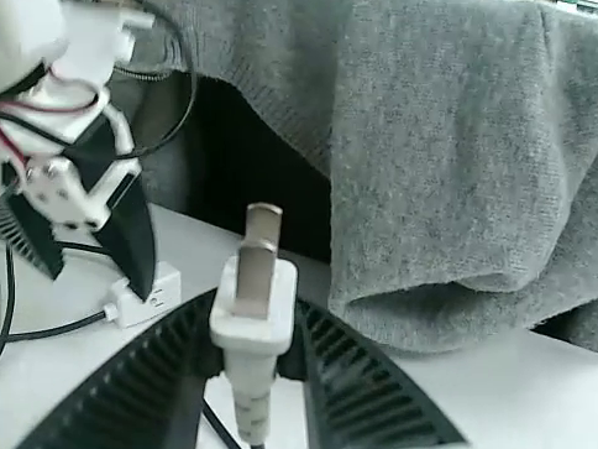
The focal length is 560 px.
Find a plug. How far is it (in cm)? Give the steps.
Location: (252, 312)
Edge pixels: (210, 320), (292, 328)
Size in pixels = √((292 - 210)² + (328 - 320)²) = 82 px
Real size ≈ 1.7 cm
Distance = focal length · real size / size in pixels = 560 · 1.7 / 82 = 11.6 cm
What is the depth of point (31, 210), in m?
0.263
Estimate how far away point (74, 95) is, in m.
0.233
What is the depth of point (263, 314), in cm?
11.4
